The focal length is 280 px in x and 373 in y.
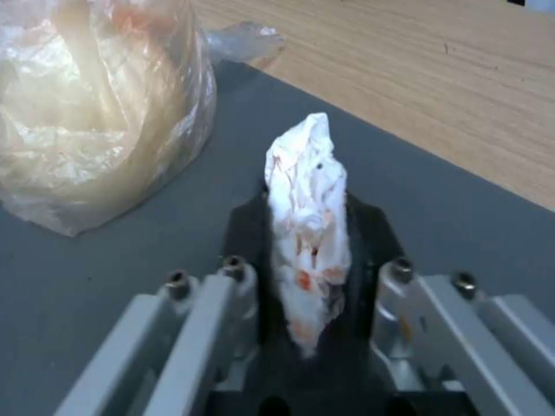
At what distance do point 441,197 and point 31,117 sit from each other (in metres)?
0.152

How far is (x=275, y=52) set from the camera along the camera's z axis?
0.590ft

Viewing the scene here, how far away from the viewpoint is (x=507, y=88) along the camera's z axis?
0.179 metres

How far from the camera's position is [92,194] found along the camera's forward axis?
0.313ft

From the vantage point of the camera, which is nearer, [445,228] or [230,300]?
[230,300]

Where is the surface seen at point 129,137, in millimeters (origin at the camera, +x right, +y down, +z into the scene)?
(-50, -18, 94)

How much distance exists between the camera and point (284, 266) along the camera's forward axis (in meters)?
0.090

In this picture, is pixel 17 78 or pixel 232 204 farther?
pixel 232 204

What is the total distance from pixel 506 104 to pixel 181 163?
0.190m

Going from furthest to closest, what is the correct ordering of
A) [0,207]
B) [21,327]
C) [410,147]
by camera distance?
[410,147] > [0,207] > [21,327]

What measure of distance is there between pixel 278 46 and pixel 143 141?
0.117 metres

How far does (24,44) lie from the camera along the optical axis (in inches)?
3.17

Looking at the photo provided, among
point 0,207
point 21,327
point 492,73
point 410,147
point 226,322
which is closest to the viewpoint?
point 226,322

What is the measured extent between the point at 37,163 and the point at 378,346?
0.111 meters

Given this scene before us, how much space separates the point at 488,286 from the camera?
103mm

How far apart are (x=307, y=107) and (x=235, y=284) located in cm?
10.1

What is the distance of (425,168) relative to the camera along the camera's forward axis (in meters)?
0.133

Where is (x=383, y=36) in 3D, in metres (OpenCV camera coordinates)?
(0.077, -0.095, 0.205)

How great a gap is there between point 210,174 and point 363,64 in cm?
11.9

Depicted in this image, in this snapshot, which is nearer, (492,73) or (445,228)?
(445,228)

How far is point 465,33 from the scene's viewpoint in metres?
0.217

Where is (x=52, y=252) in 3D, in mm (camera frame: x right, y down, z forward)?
(-80, 12, 99)

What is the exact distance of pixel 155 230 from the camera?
10.6 centimetres
